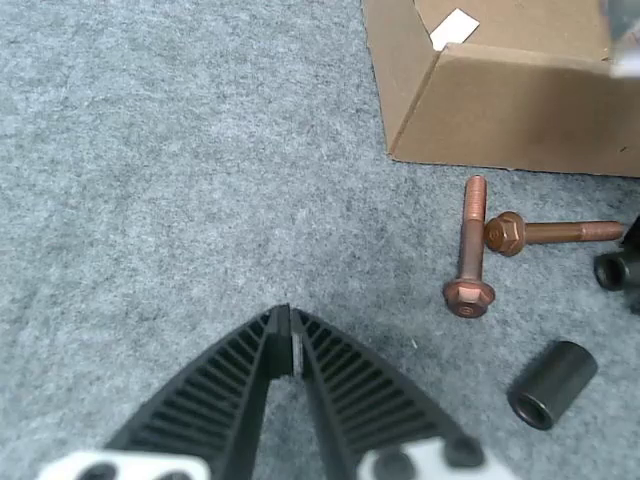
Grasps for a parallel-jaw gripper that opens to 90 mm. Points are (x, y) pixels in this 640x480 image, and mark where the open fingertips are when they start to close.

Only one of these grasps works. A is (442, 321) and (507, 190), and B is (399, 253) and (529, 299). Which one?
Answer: B

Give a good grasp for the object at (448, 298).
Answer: [[446, 232], [523, 261]]

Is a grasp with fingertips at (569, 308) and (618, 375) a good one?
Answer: No

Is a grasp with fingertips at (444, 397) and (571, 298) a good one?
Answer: No

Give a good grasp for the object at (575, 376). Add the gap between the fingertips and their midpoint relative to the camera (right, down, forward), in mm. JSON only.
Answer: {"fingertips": [[508, 345], [583, 426]], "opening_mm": 41, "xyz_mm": [93, 59, 185]}

